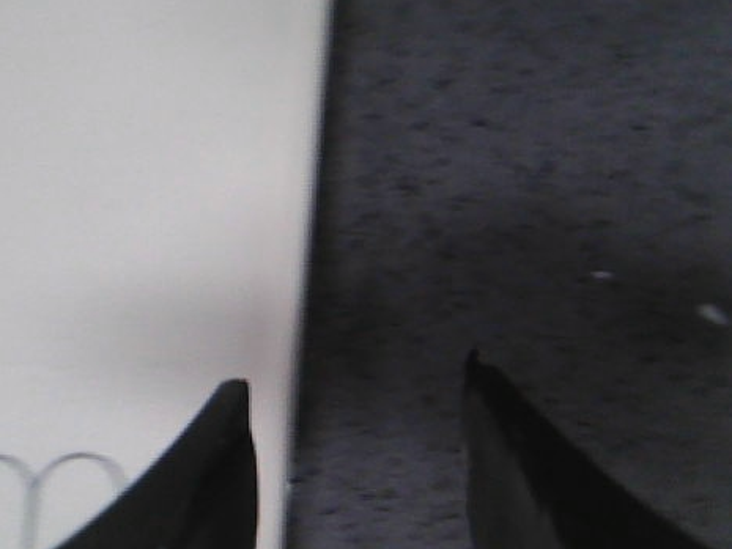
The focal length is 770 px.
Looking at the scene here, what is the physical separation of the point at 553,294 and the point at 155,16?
4.88 inches

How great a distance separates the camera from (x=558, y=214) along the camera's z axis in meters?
0.200

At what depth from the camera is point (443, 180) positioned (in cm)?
19.9

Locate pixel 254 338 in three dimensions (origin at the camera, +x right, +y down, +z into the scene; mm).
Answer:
(-28, 16, 196)

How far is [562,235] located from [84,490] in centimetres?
13.6

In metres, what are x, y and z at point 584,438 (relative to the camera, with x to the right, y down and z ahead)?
(0.055, 0.041, 0.202)

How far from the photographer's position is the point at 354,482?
0.200 meters

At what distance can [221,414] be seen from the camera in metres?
0.102

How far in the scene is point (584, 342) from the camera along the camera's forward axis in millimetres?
201

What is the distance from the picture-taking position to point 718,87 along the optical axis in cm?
20.1

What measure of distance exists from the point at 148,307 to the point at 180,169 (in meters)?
0.036

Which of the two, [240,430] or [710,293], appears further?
[710,293]

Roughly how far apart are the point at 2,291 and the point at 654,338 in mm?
165

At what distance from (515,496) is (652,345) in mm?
129

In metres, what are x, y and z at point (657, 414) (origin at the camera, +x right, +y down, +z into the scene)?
(0.074, 0.035, 0.203)

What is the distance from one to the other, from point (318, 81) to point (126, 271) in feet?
0.222

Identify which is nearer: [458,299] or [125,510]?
[125,510]

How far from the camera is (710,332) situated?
0.665 feet

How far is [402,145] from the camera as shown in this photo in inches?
7.80

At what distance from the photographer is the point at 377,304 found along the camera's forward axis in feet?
0.653
